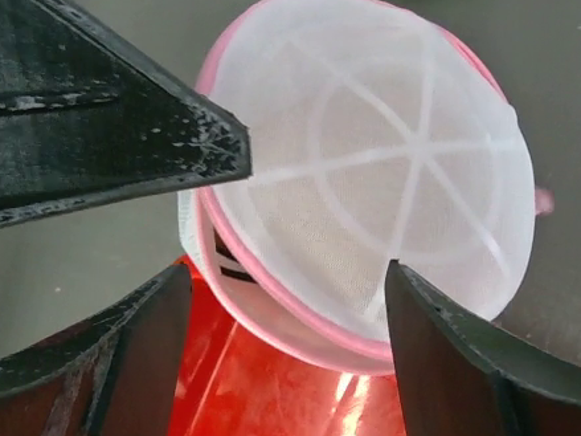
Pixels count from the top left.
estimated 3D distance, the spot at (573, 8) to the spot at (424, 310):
26.8 centimetres
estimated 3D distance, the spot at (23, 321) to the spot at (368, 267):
32.8 centimetres
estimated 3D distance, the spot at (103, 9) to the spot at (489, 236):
34.5 centimetres
